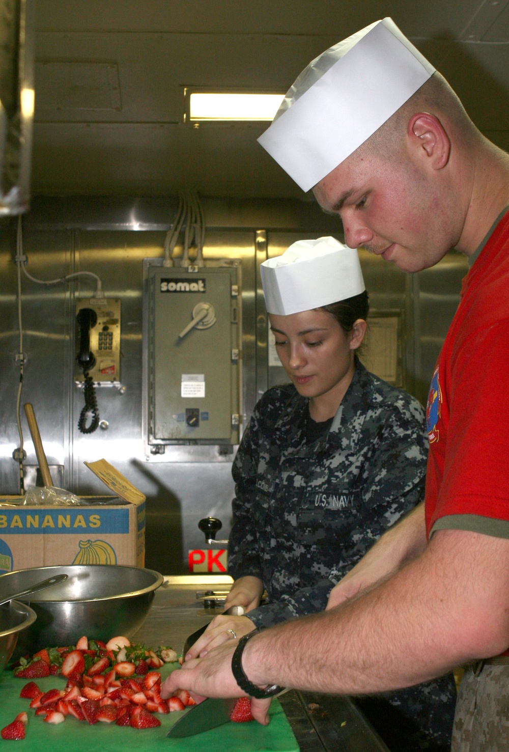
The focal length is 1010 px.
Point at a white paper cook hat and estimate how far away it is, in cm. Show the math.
Pixel: (343, 101)
Edges: (279, 162), (406, 39)
Span in the image = √((406 - 279)² + (162 - 39)²) = 177 px
True span ≈ 27.0 cm
Depth = focal length × true span / span in the image = 1010 × 27.0 / 177 = 154.1 cm
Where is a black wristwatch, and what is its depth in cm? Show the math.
Pixel: (243, 676)
Edges: (238, 641), (260, 699)
Span in the image = √((260 - 238)² + (699 - 641)²) = 62 px
True span ≈ 8.6 cm
Depth = focal length × true span / span in the image = 1010 × 8.6 / 62 = 140.1 cm
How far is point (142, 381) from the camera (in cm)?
353.1
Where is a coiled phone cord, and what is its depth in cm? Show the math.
Pixel: (89, 407)
Edges: (87, 370), (89, 433)
Span in the image = √((89 - 87)² + (433 - 370)²) = 63 px
True span ≈ 21.3 cm
Depth = focal length × true span / span in the image = 1010 × 21.3 / 63 = 341.5 cm
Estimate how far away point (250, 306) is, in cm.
359.2
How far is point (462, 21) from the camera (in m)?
2.461
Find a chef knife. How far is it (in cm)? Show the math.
Pixel: (202, 717)
Edges: (166, 735), (236, 701)
Span in the image = √((236 - 166)² + (735 - 701)²) = 78 px
True span ≈ 11.7 cm
Depth = focal length × true span / span in the image = 1010 × 11.7 / 78 = 151.5 cm
